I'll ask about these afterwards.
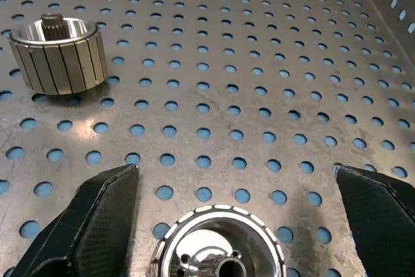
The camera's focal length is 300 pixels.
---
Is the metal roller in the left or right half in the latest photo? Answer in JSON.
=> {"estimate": "left"}
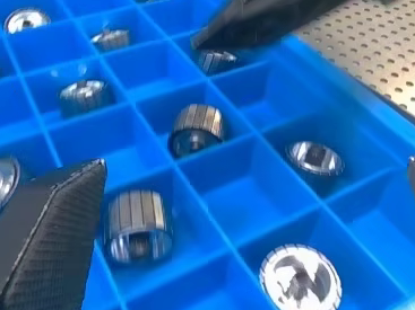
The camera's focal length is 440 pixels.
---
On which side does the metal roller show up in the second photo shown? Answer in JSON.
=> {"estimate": "left"}
